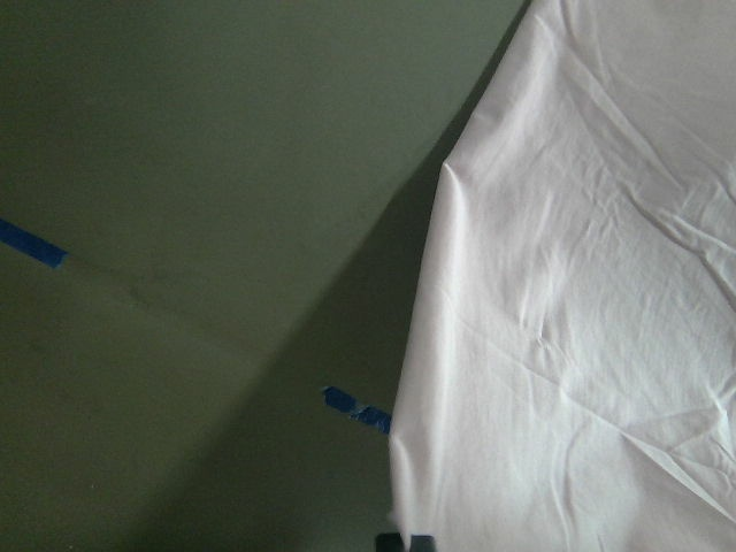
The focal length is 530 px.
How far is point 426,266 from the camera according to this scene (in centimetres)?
28.3

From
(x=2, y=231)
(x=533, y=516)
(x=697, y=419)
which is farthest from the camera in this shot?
(x=697, y=419)

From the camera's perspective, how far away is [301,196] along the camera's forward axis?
0.914 ft

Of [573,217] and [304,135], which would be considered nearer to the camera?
[304,135]

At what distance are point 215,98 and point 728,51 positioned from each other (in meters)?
0.290

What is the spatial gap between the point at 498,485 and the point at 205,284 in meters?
0.186

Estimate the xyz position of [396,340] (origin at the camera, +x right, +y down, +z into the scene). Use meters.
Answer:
(0.015, 0.033, 0.286)

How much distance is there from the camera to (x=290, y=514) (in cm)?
28.3

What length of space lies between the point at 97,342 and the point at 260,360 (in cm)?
8.1

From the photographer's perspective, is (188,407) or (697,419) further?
(697,419)

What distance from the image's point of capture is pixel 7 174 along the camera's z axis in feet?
0.852

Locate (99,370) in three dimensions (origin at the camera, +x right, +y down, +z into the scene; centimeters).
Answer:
(-13.4, 4.6, 26.7)

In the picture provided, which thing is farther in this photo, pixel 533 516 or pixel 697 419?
pixel 697 419

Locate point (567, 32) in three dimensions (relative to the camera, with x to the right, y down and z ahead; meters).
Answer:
(0.109, -0.136, 0.294)

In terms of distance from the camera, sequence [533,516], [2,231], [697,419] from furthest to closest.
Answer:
[697,419] > [533,516] > [2,231]

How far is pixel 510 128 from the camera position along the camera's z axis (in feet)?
0.954

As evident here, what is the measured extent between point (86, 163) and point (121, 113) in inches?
1.19

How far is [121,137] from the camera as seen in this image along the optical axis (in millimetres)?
266

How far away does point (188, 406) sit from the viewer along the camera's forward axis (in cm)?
27.3

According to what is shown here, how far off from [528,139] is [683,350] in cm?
15.2

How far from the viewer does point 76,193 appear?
0.264m

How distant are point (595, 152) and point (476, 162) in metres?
0.069

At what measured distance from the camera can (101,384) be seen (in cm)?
26.7
